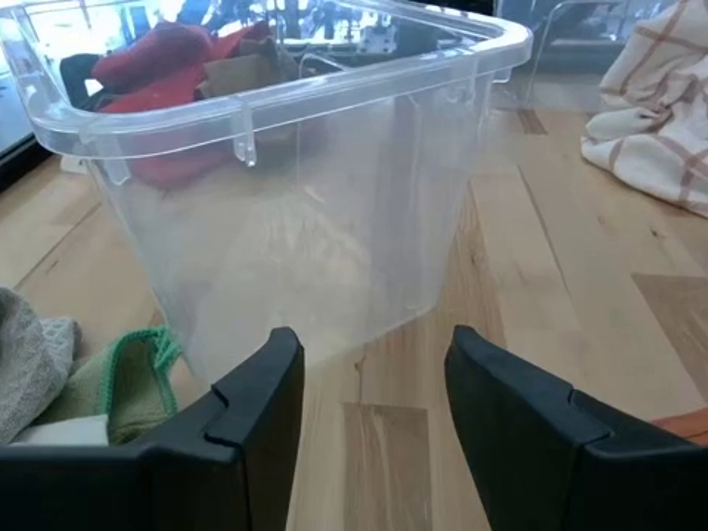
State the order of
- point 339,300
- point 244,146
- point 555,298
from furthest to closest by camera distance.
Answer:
1. point 555,298
2. point 339,300
3. point 244,146

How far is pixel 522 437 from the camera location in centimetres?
7.2

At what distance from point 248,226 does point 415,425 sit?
0.12 m

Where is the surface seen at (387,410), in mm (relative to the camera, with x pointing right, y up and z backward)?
(15, -69, -226)

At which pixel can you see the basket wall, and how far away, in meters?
(295, 221), 0.176 meters

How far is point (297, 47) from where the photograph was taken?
31.5 cm

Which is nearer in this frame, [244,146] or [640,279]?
[244,146]

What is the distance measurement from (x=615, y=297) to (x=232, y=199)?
238mm

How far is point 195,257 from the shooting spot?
6.32 inches

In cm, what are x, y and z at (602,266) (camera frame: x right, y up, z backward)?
(15.5, -0.1, -30.7)

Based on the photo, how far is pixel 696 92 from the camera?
43.3cm

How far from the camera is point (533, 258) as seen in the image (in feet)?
1.03

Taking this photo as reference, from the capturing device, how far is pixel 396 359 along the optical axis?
0.819 feet

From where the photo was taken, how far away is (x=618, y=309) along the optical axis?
0.911ft

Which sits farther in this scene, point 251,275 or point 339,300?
point 339,300

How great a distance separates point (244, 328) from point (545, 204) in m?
0.26

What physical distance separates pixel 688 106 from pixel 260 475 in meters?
0.52

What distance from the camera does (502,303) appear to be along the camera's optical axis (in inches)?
11.12
